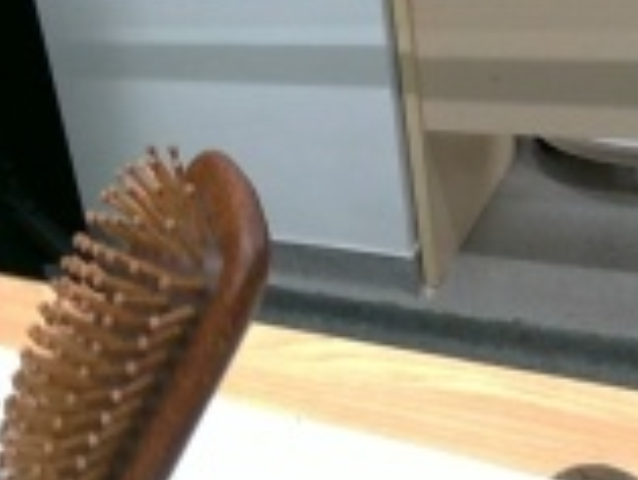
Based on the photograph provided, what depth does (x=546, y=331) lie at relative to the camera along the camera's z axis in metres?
1.539

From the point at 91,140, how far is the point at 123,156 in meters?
0.080

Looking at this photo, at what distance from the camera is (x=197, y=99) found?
1.654 meters

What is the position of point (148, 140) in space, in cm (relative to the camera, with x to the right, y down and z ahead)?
(-34.1, -20.0, 174.6)

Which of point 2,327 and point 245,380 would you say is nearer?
point 245,380

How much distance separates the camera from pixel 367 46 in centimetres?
147.1

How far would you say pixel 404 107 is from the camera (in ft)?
4.948

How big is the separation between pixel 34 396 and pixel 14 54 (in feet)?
4.508

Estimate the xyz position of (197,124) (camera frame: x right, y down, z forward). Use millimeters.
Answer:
(-234, -224, 1680)

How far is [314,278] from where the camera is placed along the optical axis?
5.776 ft

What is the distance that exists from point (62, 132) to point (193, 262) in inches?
56.26

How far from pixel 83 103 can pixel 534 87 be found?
901 millimetres

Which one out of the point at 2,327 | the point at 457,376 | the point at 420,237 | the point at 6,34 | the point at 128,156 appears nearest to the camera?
the point at 457,376

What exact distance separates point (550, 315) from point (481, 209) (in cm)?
39.9

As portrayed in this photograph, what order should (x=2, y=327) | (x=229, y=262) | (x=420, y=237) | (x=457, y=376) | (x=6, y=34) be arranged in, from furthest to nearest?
(x=420, y=237) → (x=6, y=34) → (x=2, y=327) → (x=457, y=376) → (x=229, y=262)

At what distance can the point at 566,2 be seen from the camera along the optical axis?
1314 mm

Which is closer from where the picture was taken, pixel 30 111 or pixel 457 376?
pixel 457 376

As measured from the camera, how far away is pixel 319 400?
0.504 meters

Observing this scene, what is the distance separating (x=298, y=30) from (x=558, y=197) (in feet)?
2.454

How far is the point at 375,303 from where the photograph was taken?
1.683m

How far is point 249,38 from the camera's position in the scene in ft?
5.091

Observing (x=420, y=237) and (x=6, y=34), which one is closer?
(x=6, y=34)

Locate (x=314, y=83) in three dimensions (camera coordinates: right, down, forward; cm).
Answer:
(-0.8, -27.7, 154.1)
